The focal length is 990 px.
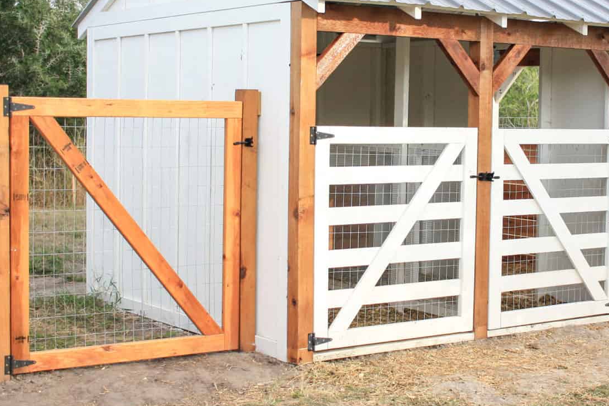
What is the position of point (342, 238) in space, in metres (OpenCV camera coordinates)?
(0.32, 0.29, 8.26)

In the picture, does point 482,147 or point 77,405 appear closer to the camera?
point 77,405

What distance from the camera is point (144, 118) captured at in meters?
7.86

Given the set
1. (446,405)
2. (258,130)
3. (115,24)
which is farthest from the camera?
(115,24)

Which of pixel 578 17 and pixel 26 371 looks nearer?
pixel 26 371

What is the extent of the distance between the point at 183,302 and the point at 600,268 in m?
3.48

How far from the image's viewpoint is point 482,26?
7124mm

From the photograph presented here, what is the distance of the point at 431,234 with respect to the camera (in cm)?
873

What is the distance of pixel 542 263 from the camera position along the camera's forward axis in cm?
870

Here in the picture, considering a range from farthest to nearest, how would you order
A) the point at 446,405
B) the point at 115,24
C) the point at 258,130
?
the point at 115,24 > the point at 258,130 > the point at 446,405

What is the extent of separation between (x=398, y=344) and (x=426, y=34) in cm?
219

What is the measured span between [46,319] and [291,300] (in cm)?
242

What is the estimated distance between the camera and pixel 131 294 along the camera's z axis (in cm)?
845

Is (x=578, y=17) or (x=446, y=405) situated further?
(x=578, y=17)

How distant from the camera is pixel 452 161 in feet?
23.2

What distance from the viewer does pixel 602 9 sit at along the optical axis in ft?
25.6

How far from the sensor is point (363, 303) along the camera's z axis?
6761mm

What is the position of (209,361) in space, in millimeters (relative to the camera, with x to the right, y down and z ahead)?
(-617, 1034, 6595)

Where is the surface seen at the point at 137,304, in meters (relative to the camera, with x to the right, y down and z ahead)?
(-1.36, 0.83, 8.33)

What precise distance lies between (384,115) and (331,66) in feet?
15.8

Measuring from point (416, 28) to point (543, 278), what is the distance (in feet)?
7.51

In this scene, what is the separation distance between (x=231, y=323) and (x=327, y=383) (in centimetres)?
97

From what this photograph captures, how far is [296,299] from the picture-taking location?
643cm
